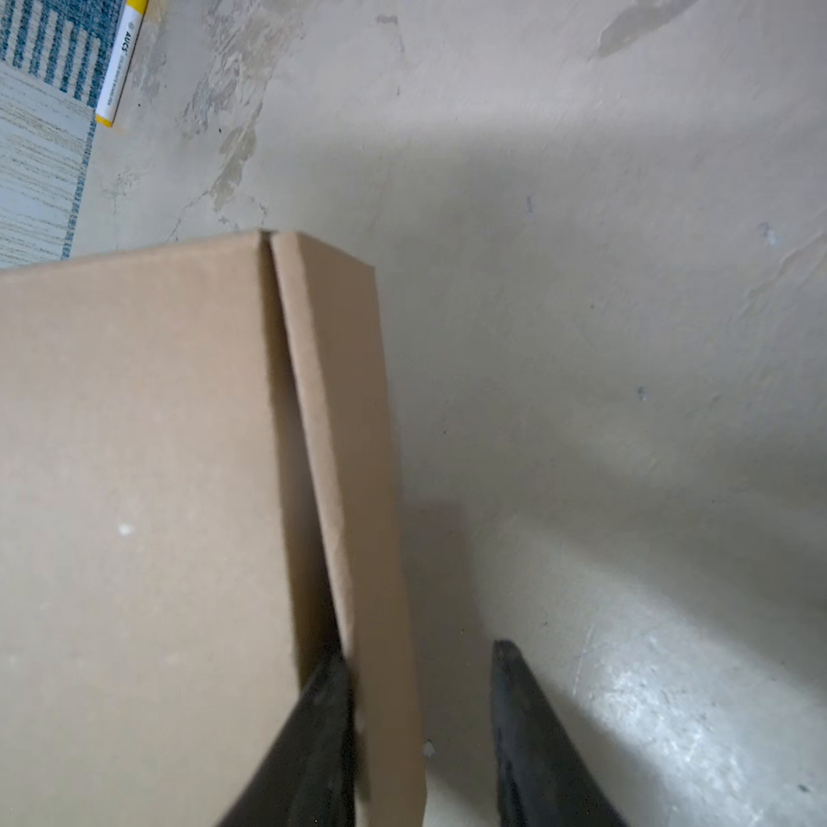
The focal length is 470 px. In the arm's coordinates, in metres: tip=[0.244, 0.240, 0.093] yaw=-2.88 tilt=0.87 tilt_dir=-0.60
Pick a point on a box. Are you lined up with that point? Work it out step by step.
Box: at (81, 457)
Where the gripper would land if lowered vertically: (569, 601)
Error right in the image ≈ -0.047 m
Error up in the image ≈ 0.041 m
Image right, in the arm's axes = (cos(yaw), sin(yaw)) = (cos(-2.88), sin(-2.88)) = (-0.966, -0.259)
Image up, in the arm's axes = (-sin(yaw), cos(yaw)) = (0.259, -0.966)
Move = error right × image right + error up × image up = -0.047 × (-0.966, -0.259) + 0.041 × (0.259, -0.966) = (0.056, -0.027) m
Goal = tip + move = (0.244, 0.240) + (0.056, -0.027) = (0.300, 0.213) m
Length of the move = √(0.056² + (-0.027)²) = 0.062 m
Lined up (within 0.02 m)? 0.062 ≥ 0.02, so no
